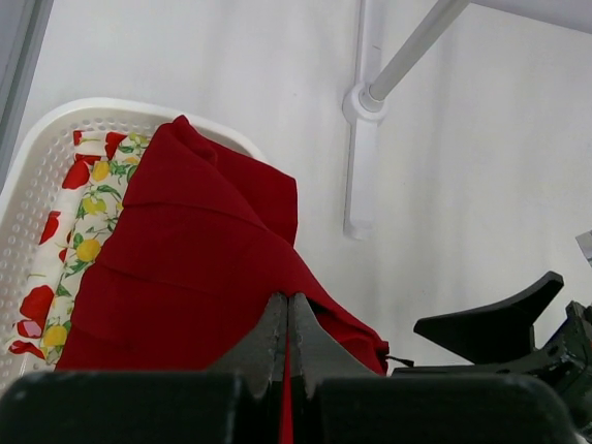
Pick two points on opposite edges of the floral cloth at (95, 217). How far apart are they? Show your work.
True size ≈ 24.2 cm
Endpoints: (42, 353), (128, 135)
Apparent size = √((128 − 42)² + (353 − 135)²) = 234 px
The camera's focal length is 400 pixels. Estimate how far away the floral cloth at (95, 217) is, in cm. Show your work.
Depth = focal length × true size ÷ apparent size = 400 × 24.2 ÷ 234 = 41.4 cm
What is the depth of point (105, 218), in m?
0.422
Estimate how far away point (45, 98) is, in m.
0.486
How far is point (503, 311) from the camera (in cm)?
31.7
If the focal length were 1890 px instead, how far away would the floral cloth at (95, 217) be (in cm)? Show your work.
Depth = focal length × true size ÷ apparent size = 1890 × 24.2 ÷ 234 = 195.5 cm
